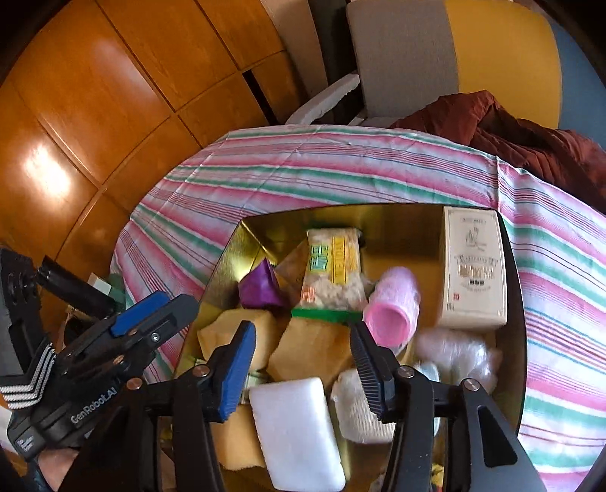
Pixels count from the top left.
(1) Please report the distance between the lens and the rice-cracker bag at 333,265. Roughly is fine.
Solution: The camera is 192 millimeters from the rice-cracker bag at 333,265.
(2) Please report the distance between the lens and the striped tablecloth at 303,178. Roughly is fine.
Solution: The camera is 349 millimeters from the striped tablecloth at 303,178.
(3) Please report the distance between the lens and pixel 373,311. Roughly is fine.
Solution: The camera is 141 millimeters from pixel 373,311.
(4) Please report the distance between the lens and pixel 369,341. Roughly is fine.
Solution: The camera is 98 millimeters from pixel 369,341.
